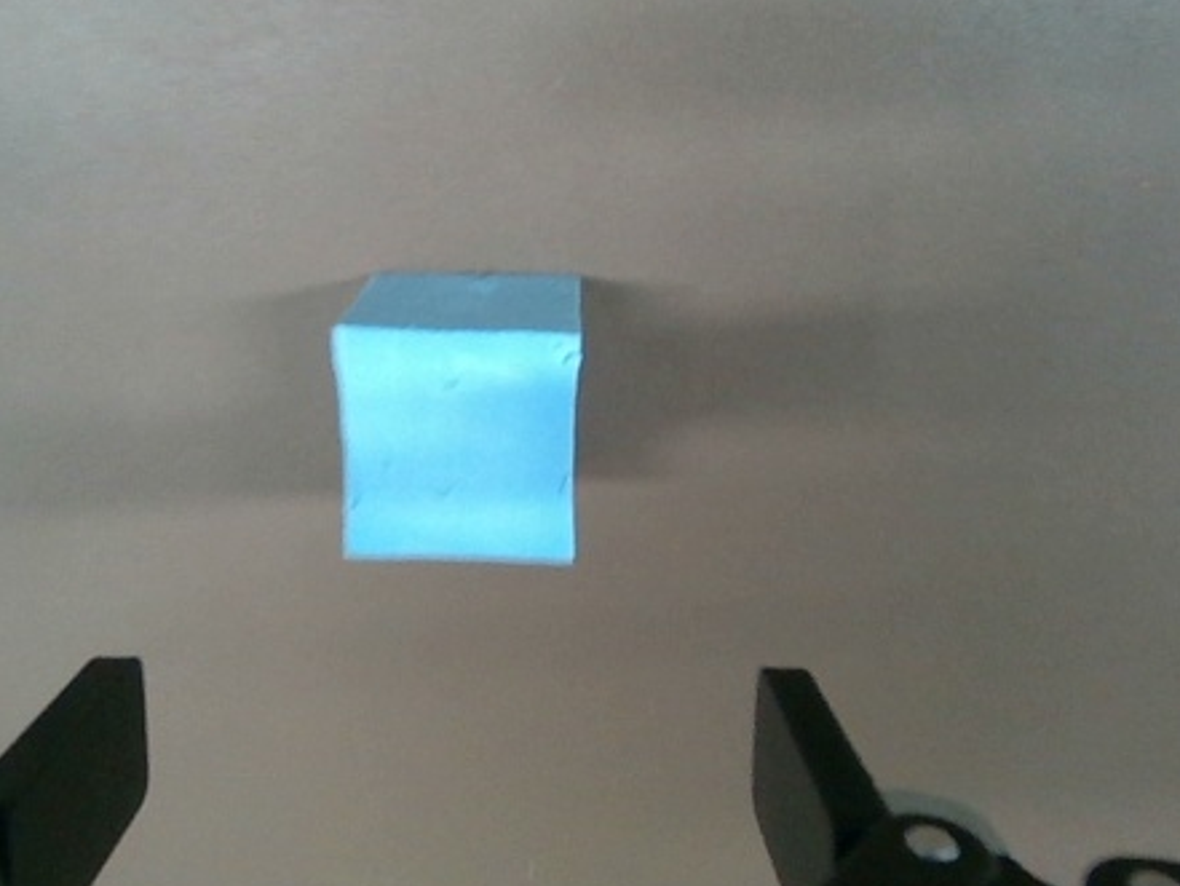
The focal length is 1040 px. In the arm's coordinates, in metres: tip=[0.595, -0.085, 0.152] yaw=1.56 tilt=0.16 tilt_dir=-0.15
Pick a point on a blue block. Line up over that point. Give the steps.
Blue block: at (458, 418)
Spot straight below the gripper: (482, 496)
Error right in the image ≈ -0.005 m
Error up in the image ≈ 0.020 m
Image right, in the arm's axes = (cos(yaw), sin(yaw)) = (cos(1.56), sin(1.56)) = (0.011, 1.000)
Image up, in the arm's axes = (-sin(yaw), cos(yaw)) = (-1.000, 0.011)
Move = error right * image right + error up * image up = -0.005 * (0.011, 1.000) + 0.020 * (-1.000, 0.011) = (-0.020, -0.005) m
Goal = tip + move = (0.595, -0.085) + (-0.020, -0.005) = (0.575, -0.090) m
Length of the move = sqrt((-0.020)^2 + (-0.005)^2) = 0.021 m
Lined up before moving (within 0.02 m)? 0.021 >= 0.02, so no
